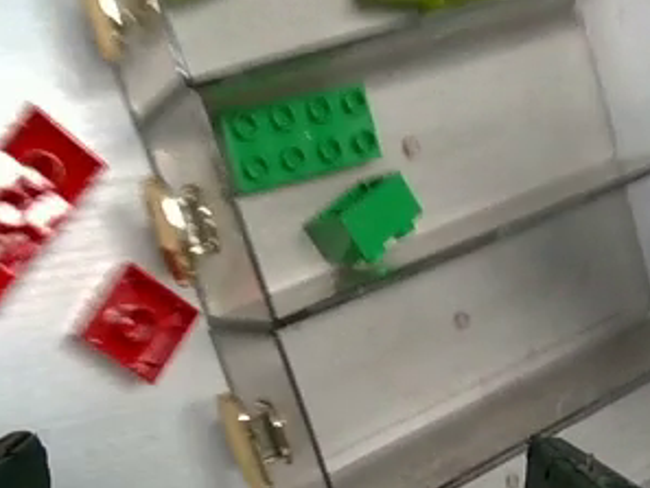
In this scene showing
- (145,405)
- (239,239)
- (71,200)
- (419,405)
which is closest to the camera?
(239,239)

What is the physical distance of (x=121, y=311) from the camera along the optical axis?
0.978ft

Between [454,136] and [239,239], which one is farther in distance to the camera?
[454,136]

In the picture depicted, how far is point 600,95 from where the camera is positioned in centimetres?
42.6

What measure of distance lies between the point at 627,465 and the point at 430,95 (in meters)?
0.206

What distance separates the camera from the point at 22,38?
31.1 centimetres

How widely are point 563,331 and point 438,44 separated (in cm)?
14.3

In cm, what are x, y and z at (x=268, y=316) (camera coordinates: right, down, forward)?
(-1.8, 2.3, 27.2)

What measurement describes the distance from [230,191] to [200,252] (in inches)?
1.33

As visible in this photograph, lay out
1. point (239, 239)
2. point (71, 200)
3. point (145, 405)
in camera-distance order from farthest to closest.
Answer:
point (145, 405), point (71, 200), point (239, 239)

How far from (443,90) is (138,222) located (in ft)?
0.483

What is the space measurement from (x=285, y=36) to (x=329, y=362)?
0.132 meters

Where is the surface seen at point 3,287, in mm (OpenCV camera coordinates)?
(-106, 15, 281)

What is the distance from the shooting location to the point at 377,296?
0.365 m

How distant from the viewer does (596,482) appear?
0.114 m

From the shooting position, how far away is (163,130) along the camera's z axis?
0.302 m

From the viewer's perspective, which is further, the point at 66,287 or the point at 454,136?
the point at 454,136

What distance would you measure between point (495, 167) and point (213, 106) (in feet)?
0.447

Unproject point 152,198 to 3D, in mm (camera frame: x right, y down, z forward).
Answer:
(-58, -15, 290)

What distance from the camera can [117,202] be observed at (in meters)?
0.321

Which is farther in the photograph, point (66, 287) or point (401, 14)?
point (401, 14)

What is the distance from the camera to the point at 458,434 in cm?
35.4

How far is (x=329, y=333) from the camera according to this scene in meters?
0.354
